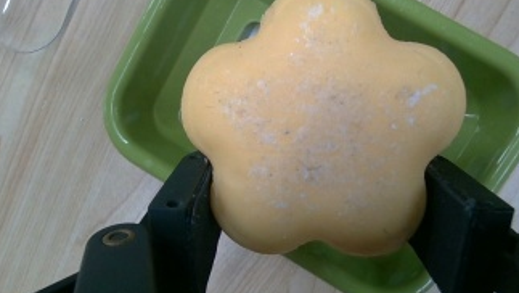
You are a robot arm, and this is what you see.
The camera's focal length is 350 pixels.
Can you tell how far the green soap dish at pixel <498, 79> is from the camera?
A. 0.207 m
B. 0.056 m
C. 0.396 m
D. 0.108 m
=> D.
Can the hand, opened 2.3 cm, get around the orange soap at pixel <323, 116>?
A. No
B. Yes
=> A.
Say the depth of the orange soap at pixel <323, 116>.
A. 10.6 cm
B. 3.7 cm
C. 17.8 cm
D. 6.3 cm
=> D.
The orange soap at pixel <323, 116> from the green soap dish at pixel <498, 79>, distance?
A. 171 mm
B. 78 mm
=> B.
